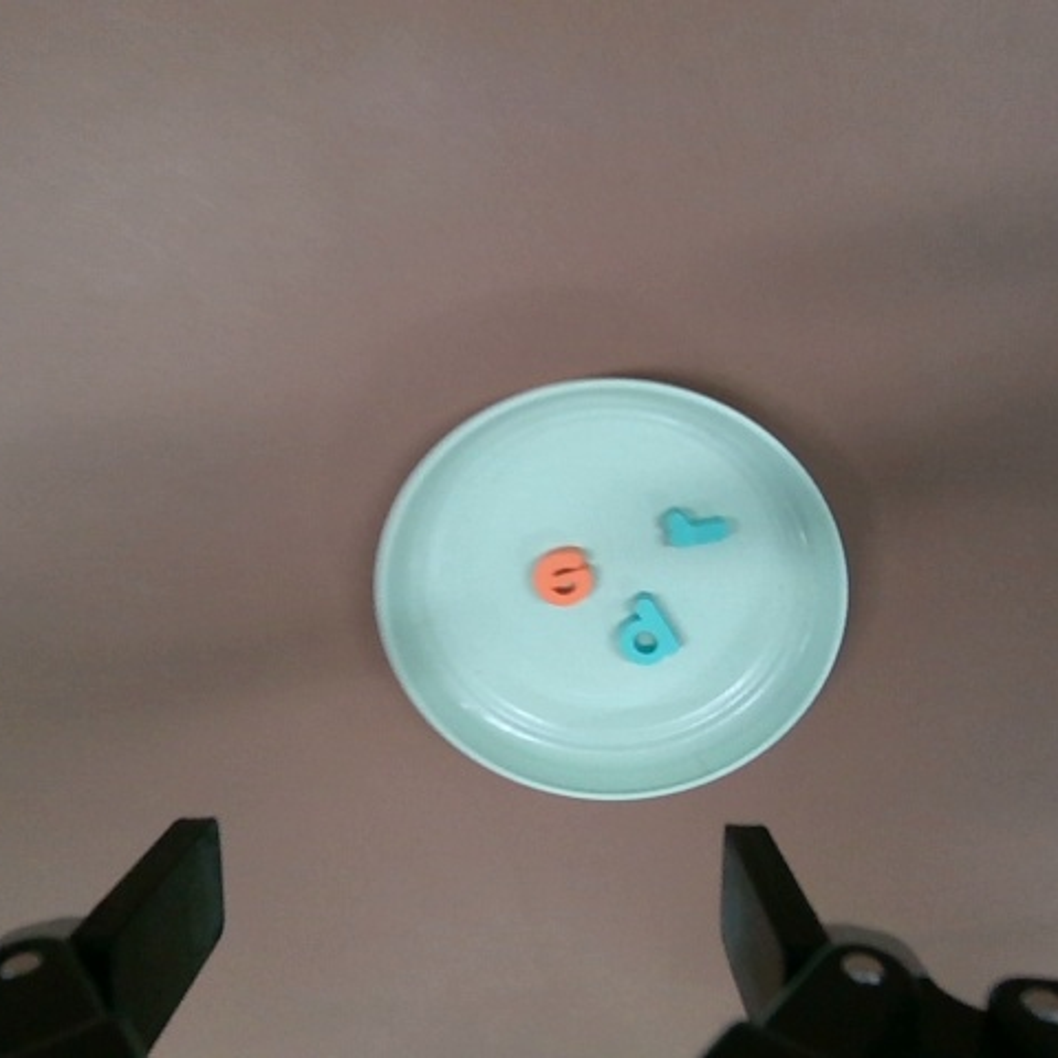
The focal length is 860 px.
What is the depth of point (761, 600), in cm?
37.2
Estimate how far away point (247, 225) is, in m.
0.338
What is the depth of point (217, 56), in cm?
31.6
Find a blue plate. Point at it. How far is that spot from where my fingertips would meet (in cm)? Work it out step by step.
Where the fingertips would meet: pixel (480, 843), depth ≈ 16.4 cm
Blue plate: pixel (611, 589), depth ≈ 37.9 cm
Forward = object depth - fingertip depth = 37.9 - 16.4 = 21.5 cm
Right of the fingertips ≈ 4.4 cm
Down from the fingertips ≈ -3.4 cm
Total distance = sqrt(forward^2 + right^2 + down^2) = sqrt(21.5^2 + 4.4^2 + (-3.4)^2) = 22.2 cm
